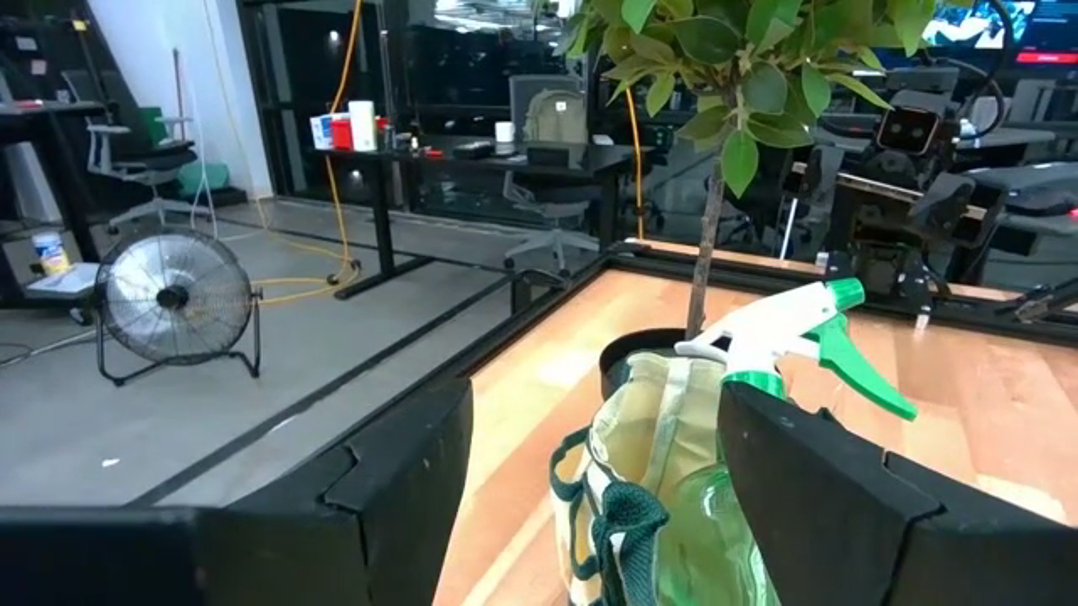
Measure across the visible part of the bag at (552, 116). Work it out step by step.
Actual size: about 34.2 cm
Edge pixels: (528, 116), (585, 116)
Size in pixels = 585 - 528 = 57 px
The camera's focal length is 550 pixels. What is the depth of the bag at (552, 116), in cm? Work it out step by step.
Depth = focal length * actual size / size in pixels = 550 * 34.2 / 57 = 330.0 cm
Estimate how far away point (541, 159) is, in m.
2.313
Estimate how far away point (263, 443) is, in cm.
181.8
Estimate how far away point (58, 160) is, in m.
2.854
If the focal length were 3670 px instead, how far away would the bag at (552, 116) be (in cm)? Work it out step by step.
Depth = focal length * actual size / size in pixels = 3670 * 34.2 / 57 = 2202.0 cm
